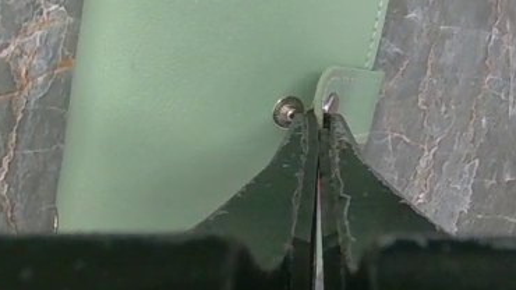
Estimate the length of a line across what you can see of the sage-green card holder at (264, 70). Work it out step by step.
Real size ~ 7.8 cm
Opposite edges: (78, 44), (379, 87)
Apparent size = sqrt((379 - 78)**2 + (87 - 44)**2) = 304 px
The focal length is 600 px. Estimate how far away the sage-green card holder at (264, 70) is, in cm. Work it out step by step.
Depth = focal length * real size / apparent size = 600 * 7.8 / 304 = 15.4 cm
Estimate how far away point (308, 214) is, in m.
0.087
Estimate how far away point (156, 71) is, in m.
0.138
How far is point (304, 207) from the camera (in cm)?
8.9
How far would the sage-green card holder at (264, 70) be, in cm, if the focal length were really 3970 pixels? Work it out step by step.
Depth = focal length * real size / apparent size = 3970 * 7.8 / 304 = 101.9 cm
